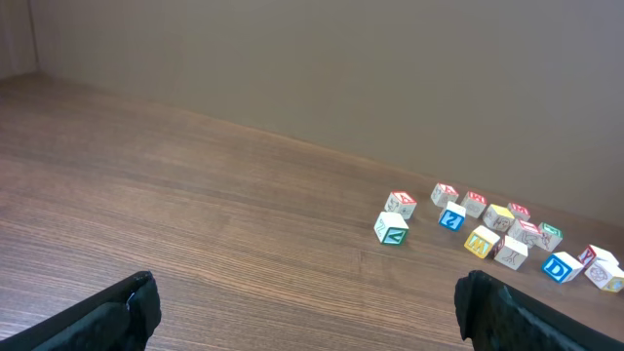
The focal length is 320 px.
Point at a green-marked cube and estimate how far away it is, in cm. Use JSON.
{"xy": [551, 233], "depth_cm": 49.2}
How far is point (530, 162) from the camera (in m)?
0.609
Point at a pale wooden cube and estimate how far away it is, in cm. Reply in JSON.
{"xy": [445, 194], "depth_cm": 52.7}
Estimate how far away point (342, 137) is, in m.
0.621
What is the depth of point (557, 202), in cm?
64.6
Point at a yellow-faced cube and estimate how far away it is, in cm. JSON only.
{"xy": [482, 240], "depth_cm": 43.1}
